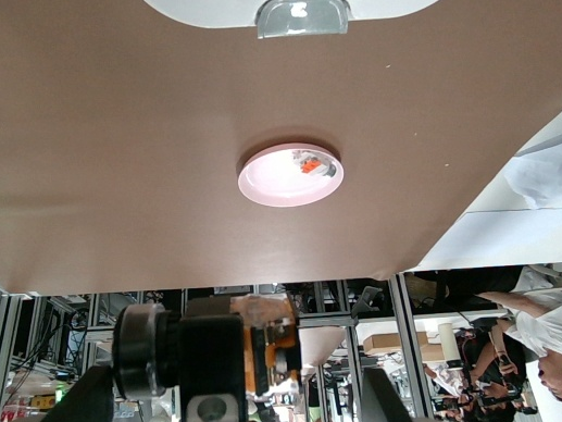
(1) Seen from the camera, which is farther off, pixel (194, 200) or pixel (473, 262)?
Solution: pixel (473, 262)
(2) What's the depth of pixel (50, 233) in this frame? Give it in inches. Digits only.
Solution: 34.7
(3) 60 in — is pixel (67, 172) closer than that to the camera?
Solution: Yes.
(4) Tell me the depth offset from pixel (144, 354) to pixel (254, 70). Give it in inches. Digits only.
Solution: 15.5
(5) If I drew a straight line from pixel (144, 354) to pixel (67, 172), how long would it be? Give it in inches. Digits only.
Solution: 25.3
